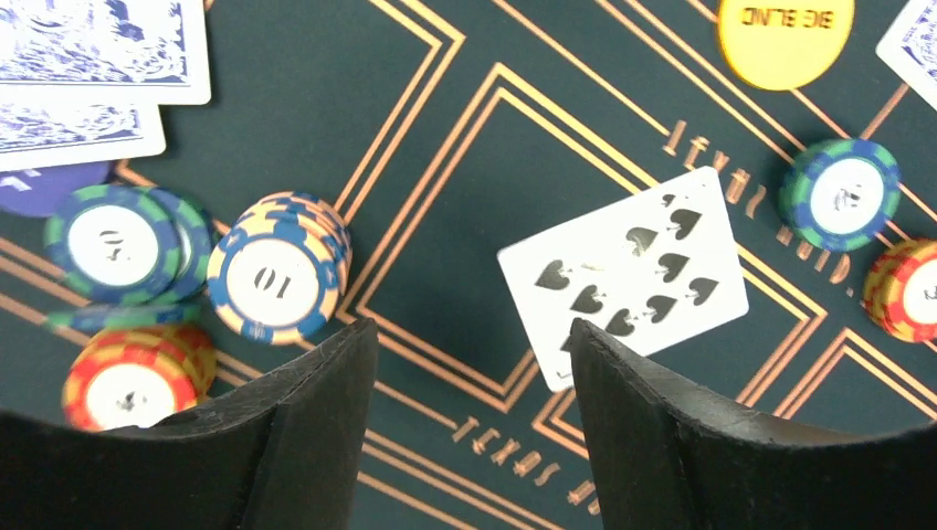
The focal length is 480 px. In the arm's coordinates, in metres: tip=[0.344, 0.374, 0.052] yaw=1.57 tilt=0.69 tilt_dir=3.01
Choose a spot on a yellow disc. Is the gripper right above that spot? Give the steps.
Yellow disc: pixel (782, 35)
Where the gripper would land: (461, 327)
Error right in the picture ≈ 0.111 m
Error up in the picture ≈ 0.105 m
Picture right, in the arm's axes = (cos(yaw), sin(yaw)) = (cos(1.57), sin(1.57)) = (0.001, 1.000)
Picture up, in the arm's axes = (-sin(yaw), cos(yaw)) = (-1.000, 0.001)
Move = error right * picture right + error up * picture up = 0.111 * (0.001, 1.000) + 0.105 * (-1.000, 0.001) = (-0.105, 0.111) m
Goal = tip + move = (0.344, 0.374) + (-0.105, 0.111) = (0.239, 0.485) m
Length of the move = sqrt((-0.105)^2 + 0.111^2) = 0.153 m
Lined up (within 0.02 m)? 0.153 >= 0.02, so no
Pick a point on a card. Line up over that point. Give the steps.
Card: pixel (632, 269)
Where the gripper would land: (461, 327)
Error right in the picture ≈ 0.066 m
Error up in the picture ≈ 0.021 m
Picture right, in the arm's axes = (cos(yaw), sin(yaw)) = (cos(1.57), sin(1.57)) = (0.001, 1.000)
Picture up, in the arm's axes = (-sin(yaw), cos(yaw)) = (-1.000, 0.001)
Move = error right * picture right + error up * picture up = 0.066 * (0.001, 1.000) + 0.021 * (-1.000, 0.001) = (-0.021, 0.066) m
Goal = tip + move = (0.344, 0.374) + (-0.021, 0.066) = (0.323, 0.440) m
Length of the move = sqrt((-0.021)^2 + 0.066^2) = 0.069 m
Already lined up (within 0.02 m)? 0.069 >= 0.02, so no
